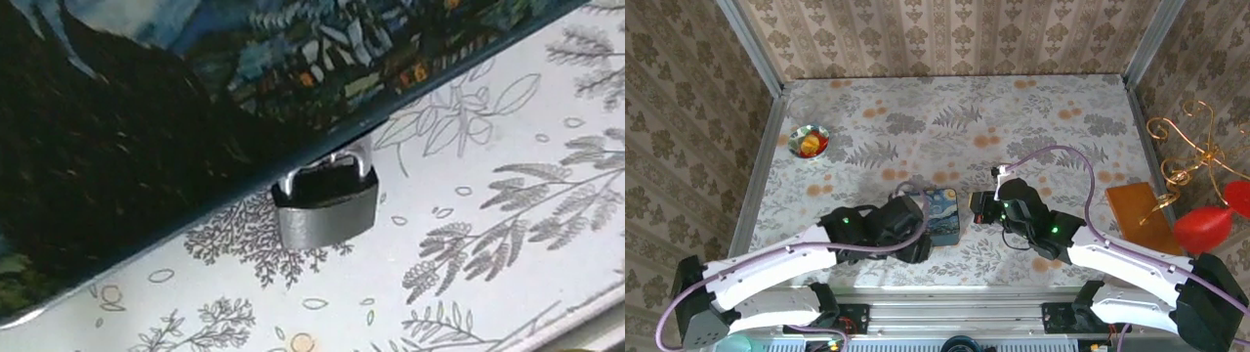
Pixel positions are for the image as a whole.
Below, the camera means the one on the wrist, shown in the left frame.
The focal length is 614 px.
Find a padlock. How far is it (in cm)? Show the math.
Pixel: (327, 212)
Edge pixels: (278, 224), (377, 181)
Apparent span = √((377 - 278)² + (224 - 181)²) = 108 px
Real span ≈ 3.2 cm
Distance = focal length · real span / apparent span = 614 · 3.2 / 108 = 18.2 cm
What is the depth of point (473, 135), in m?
0.214
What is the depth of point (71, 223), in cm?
11.9
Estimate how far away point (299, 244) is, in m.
0.189
